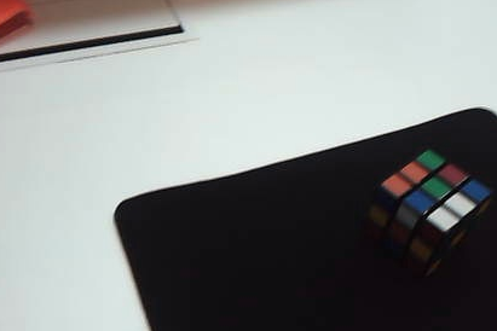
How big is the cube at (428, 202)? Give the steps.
Physical size ≈ 8.0 cm
Opposite edges: (388, 254), (457, 165)
Size in pixels = √((457 − 388)² + (254 − 165)²) = 113 px
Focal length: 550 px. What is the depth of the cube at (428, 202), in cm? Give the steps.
Depth = focal length × physical size / size in pixels = 550 × 8.0 / 113 = 38.9 cm
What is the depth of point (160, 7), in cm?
60.8
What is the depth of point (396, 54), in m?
0.582
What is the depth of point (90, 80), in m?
0.521
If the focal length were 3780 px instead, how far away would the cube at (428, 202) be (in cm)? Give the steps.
Depth = focal length × physical size / size in pixels = 3780 × 8.0 / 113 = 267.6 cm
